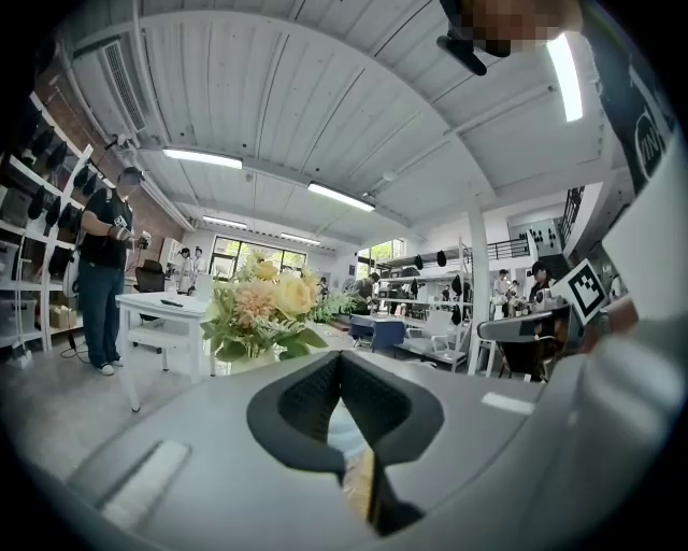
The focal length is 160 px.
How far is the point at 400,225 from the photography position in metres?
3.53

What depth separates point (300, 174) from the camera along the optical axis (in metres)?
2.43

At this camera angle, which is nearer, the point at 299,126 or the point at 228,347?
the point at 228,347

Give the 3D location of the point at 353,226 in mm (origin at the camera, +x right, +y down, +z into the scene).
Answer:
(377, -1272, 4386)

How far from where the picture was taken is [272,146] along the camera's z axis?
189.1 cm

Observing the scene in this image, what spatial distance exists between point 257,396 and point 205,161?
2.81 metres

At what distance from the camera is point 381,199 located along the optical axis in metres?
3.05

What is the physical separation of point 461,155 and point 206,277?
332.2 centimetres

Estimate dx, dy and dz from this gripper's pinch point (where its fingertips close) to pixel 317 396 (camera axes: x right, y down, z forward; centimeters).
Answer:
(-2.1, 1.8, -3.1)

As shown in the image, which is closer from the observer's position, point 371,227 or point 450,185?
point 450,185

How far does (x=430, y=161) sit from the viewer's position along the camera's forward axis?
1899 millimetres

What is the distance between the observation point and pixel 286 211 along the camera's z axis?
377.8cm

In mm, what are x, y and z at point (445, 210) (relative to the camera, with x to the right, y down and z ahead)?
(2189, -1277, 2871)

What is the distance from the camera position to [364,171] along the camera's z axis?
2.33m

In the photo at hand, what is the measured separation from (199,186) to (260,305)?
4304 millimetres

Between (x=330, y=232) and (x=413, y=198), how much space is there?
256.7 cm

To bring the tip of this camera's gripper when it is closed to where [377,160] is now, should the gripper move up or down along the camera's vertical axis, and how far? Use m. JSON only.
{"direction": "up", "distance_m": 1.697}

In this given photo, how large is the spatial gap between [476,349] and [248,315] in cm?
176.6

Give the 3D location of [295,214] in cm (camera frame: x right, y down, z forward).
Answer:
(-113.6, -147.1, 392.5)

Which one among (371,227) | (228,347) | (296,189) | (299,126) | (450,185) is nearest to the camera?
(228,347)

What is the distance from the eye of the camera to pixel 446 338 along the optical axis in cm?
183.6

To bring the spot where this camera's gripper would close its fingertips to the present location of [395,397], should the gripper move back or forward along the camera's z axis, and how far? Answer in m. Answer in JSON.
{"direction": "back", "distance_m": 0.041}

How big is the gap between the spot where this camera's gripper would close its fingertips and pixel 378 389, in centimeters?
3.9

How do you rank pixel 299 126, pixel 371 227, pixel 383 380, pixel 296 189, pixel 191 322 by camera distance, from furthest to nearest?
pixel 371 227
pixel 296 189
pixel 299 126
pixel 191 322
pixel 383 380

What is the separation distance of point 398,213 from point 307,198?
6.727ft

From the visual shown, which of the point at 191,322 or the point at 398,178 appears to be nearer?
the point at 191,322

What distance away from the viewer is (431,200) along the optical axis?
279.6 cm
